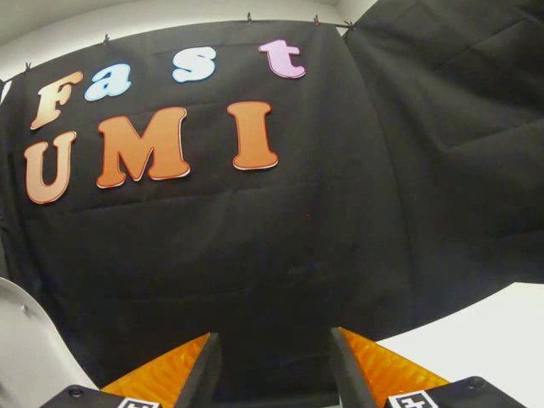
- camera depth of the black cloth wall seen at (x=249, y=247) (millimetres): 1117
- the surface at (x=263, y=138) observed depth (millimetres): 1171
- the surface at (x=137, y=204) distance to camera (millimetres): 1094
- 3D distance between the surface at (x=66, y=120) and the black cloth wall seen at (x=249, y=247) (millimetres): 1262
